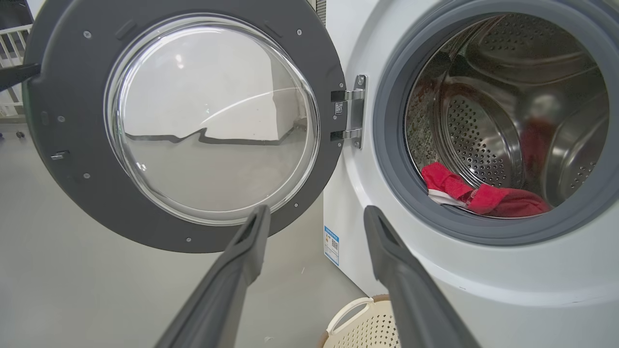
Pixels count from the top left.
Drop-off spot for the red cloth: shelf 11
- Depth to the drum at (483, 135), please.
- 23.5 inches
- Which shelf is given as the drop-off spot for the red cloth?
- Shelf 11
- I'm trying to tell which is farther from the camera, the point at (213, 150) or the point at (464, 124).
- the point at (464, 124)
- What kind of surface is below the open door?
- A smooth grey floor
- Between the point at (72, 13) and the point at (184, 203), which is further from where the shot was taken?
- the point at (184, 203)
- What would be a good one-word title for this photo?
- Laundry
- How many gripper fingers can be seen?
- Two gripper fingers can be seen.
